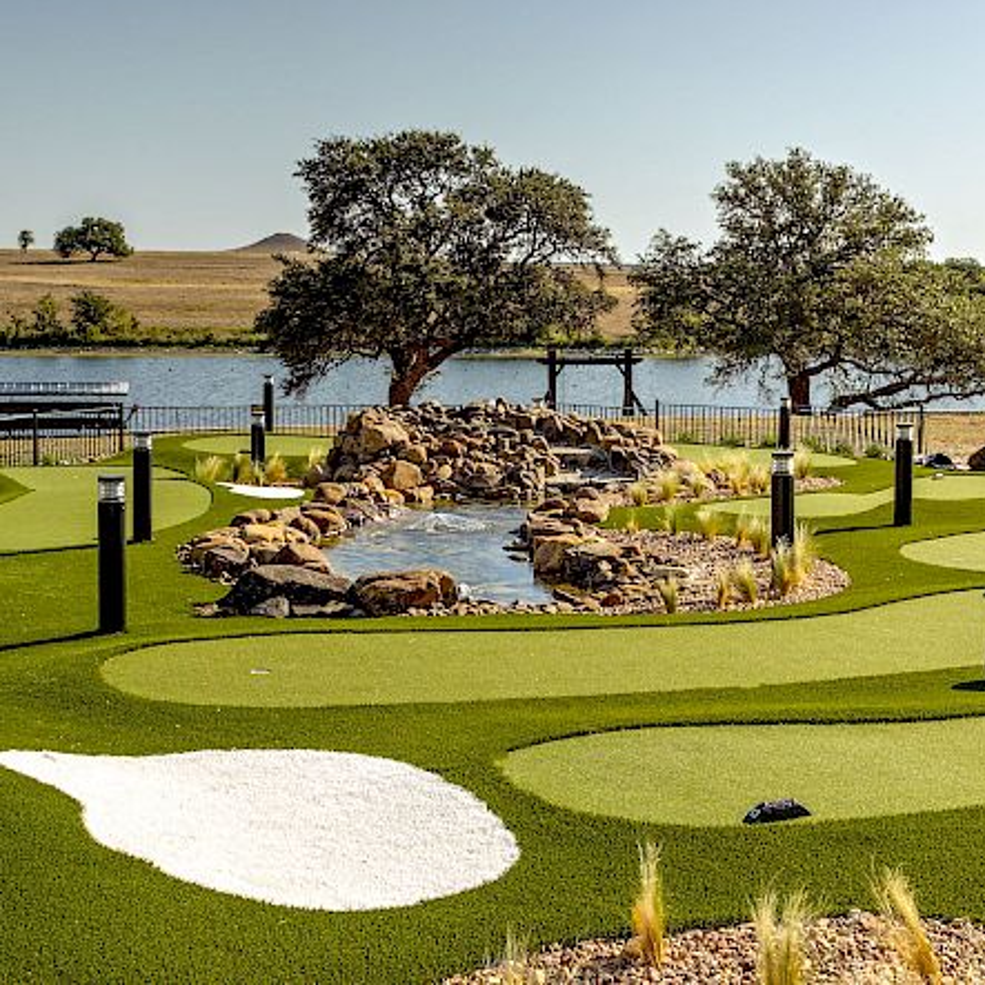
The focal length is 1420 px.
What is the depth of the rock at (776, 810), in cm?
577.5
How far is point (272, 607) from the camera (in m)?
11.10
